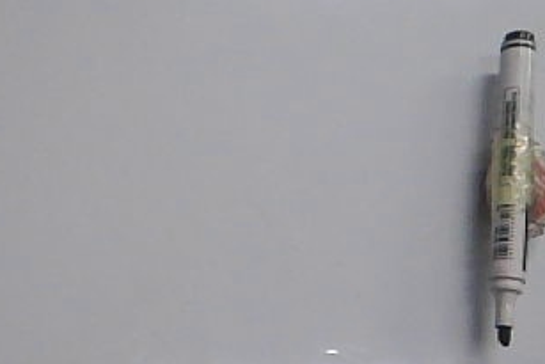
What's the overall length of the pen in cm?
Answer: 13.5 cm
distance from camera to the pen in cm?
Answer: 35.8 cm
